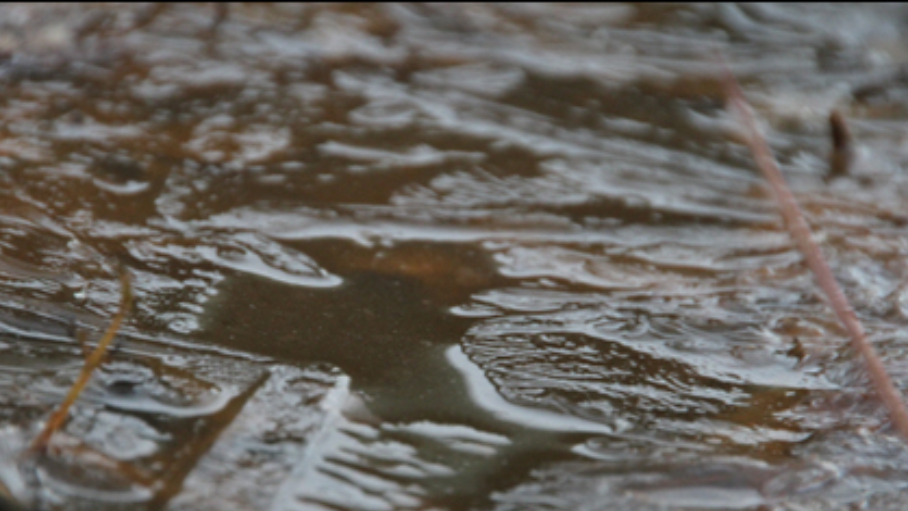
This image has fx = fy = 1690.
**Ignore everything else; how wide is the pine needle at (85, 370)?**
0.002 meters

